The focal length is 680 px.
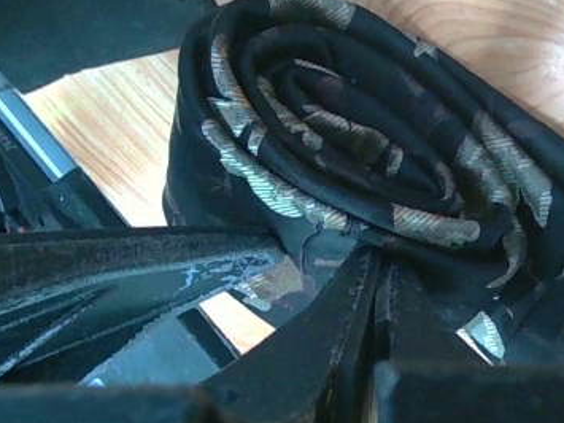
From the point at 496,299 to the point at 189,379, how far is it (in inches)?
8.56

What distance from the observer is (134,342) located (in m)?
0.16

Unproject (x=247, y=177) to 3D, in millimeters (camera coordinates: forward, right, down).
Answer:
(138, -6, -7)

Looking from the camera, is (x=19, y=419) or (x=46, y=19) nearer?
(x=19, y=419)

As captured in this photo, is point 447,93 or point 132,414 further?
point 447,93

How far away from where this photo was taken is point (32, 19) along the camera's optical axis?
169mm

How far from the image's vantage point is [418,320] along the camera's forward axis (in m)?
0.10

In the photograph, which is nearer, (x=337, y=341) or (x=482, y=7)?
(x=337, y=341)

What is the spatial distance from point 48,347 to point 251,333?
4.92 inches

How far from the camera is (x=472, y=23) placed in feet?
0.46

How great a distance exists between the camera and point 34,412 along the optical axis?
0.119ft

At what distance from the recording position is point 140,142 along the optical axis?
0.27 m

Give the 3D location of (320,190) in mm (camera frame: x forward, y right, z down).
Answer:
(131, 8, -4)

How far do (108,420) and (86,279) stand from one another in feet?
0.31

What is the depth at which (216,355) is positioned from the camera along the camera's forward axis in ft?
1.01

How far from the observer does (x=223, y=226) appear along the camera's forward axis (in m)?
0.14

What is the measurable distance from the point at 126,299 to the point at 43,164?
0.22 meters

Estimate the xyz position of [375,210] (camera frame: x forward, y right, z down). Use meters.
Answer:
(0.129, 0.018, 0.000)

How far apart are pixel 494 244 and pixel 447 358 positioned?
5.4 cm

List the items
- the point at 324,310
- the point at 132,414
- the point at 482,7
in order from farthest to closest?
the point at 482,7 > the point at 324,310 > the point at 132,414

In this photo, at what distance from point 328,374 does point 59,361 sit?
0.297ft

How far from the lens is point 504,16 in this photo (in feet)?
0.44

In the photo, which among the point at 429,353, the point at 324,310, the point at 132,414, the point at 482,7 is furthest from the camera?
the point at 482,7
